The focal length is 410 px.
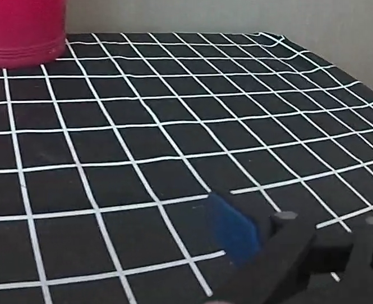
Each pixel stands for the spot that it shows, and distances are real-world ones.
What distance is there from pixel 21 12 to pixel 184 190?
0.761 feet

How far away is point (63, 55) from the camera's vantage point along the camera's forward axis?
422mm

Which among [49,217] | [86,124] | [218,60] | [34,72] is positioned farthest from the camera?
[218,60]

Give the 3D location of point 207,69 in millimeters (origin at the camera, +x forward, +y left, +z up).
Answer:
(466, -24, 92)

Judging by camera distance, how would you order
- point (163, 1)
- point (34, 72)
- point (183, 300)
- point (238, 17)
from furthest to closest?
point (238, 17), point (163, 1), point (34, 72), point (183, 300)

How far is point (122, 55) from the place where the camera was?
453mm

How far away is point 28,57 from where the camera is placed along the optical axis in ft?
1.244

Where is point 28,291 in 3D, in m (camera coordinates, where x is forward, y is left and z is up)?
(0.180, 0.071, -0.067)

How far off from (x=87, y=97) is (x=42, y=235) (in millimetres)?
171

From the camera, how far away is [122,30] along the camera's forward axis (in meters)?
0.542

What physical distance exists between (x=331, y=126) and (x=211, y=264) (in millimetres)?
231

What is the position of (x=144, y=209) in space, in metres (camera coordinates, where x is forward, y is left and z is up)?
(0.249, 0.024, -0.034)

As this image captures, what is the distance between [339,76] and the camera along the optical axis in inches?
20.55

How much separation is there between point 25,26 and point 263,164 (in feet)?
0.823

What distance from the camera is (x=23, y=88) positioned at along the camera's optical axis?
345 mm

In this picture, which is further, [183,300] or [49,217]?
[49,217]

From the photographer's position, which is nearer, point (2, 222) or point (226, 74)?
point (2, 222)

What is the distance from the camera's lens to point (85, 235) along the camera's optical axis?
8.66 inches

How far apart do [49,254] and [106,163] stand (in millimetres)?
92

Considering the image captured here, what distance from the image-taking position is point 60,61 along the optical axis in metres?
0.409

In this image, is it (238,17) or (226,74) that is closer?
(226,74)

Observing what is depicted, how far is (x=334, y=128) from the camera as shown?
39.4 cm

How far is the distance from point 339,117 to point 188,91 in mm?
162
